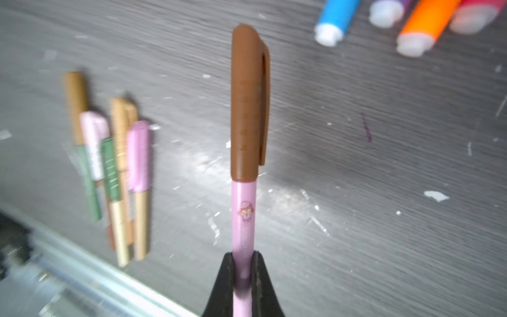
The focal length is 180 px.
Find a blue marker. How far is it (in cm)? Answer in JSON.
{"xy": [337, 14], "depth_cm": 9.0}
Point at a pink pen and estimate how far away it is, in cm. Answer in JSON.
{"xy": [138, 138], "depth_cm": 14.3}
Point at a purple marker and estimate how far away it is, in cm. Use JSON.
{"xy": [388, 11], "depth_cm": 8.6}
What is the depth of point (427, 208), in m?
0.12
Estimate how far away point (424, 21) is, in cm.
8.3
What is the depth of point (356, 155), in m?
0.12
